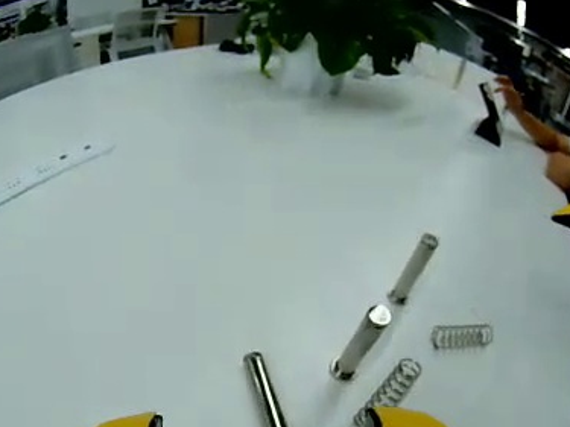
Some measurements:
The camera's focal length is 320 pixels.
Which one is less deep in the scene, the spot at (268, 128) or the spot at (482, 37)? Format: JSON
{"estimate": "spot at (268, 128)"}
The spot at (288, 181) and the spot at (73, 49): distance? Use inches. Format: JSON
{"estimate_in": 46.4}
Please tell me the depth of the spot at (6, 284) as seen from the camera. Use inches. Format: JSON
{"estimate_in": 7.0}
